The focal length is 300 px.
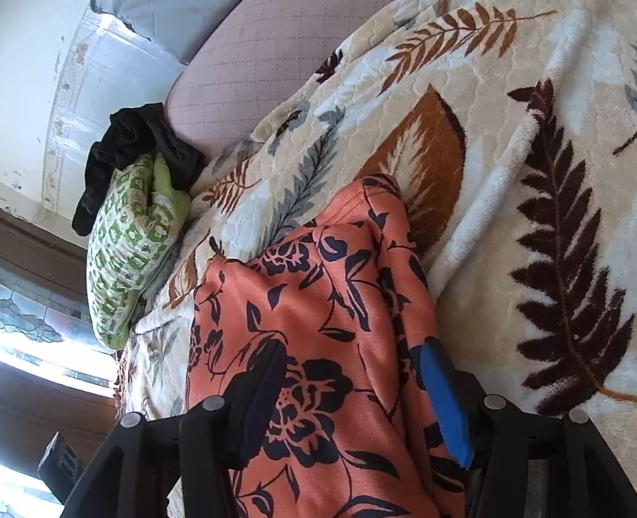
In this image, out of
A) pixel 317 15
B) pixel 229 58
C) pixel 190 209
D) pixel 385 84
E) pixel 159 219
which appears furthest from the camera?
pixel 190 209

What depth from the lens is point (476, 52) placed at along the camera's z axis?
0.188 m

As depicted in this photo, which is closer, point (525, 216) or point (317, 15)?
point (525, 216)

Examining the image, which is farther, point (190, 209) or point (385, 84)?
point (190, 209)

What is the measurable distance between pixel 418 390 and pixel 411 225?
0.111 meters

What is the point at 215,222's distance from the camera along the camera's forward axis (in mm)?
475

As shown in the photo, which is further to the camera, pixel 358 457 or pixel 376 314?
pixel 376 314

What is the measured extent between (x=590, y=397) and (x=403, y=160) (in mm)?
205

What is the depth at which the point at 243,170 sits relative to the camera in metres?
0.472

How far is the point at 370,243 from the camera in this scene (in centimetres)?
17.2

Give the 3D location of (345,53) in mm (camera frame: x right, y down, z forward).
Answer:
(29, -279, 335)

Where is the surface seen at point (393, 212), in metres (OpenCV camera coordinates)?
(0.044, -0.028, 0.173)

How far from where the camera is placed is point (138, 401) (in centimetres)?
52.6

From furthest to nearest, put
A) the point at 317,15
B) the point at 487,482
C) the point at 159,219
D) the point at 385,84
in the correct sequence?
the point at 159,219 → the point at 317,15 → the point at 385,84 → the point at 487,482

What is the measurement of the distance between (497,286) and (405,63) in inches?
9.98

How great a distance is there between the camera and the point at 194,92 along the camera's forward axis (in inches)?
17.05

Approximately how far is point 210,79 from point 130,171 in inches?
10.74

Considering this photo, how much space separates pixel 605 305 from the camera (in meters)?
0.089

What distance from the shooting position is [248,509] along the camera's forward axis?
131mm

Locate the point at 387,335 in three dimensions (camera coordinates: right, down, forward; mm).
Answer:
(34, 39, 143)

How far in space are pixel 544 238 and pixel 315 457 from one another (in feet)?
0.537

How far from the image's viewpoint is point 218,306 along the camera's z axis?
0.266 metres

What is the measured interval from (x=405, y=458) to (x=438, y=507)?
0.031m
